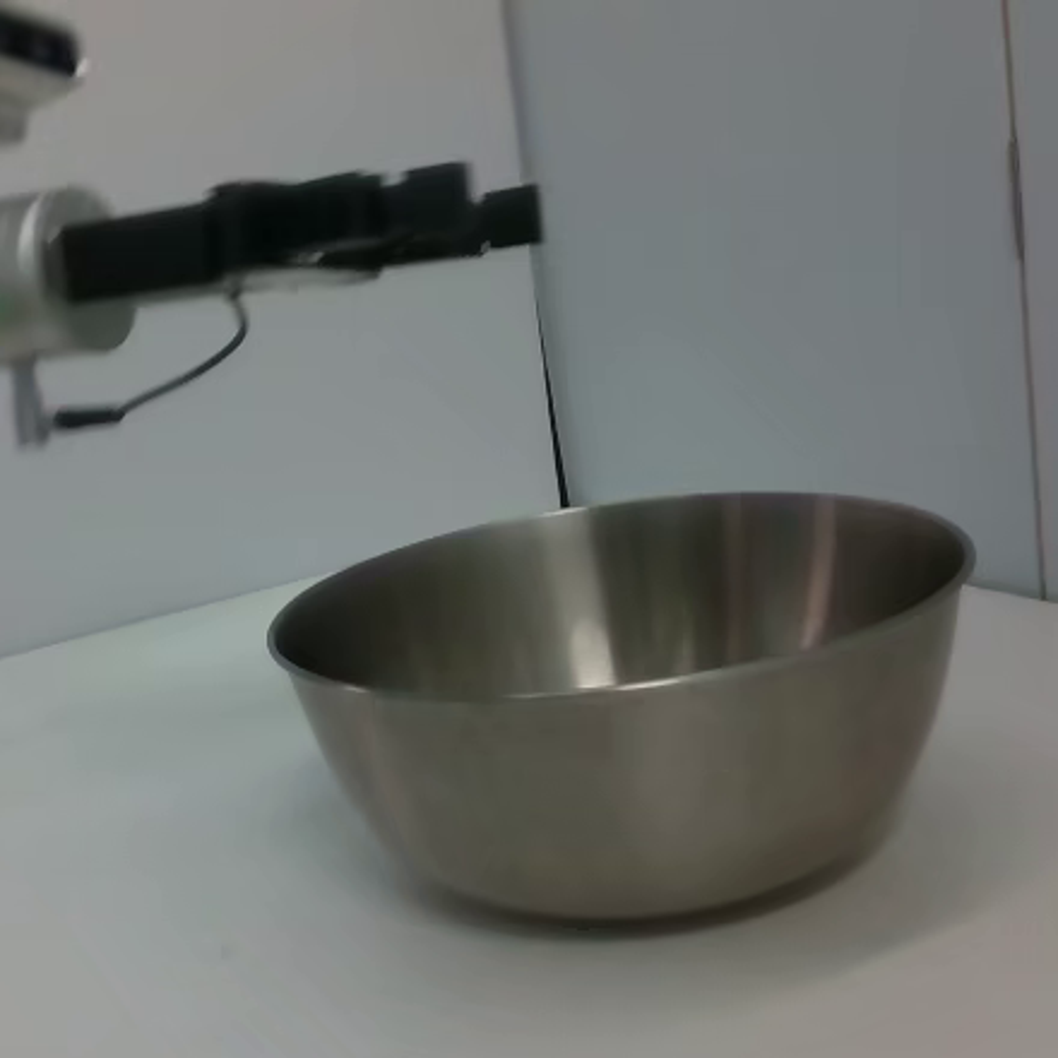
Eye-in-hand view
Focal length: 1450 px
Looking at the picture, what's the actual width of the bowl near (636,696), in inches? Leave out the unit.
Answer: 7.4
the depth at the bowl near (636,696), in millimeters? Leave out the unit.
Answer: 389
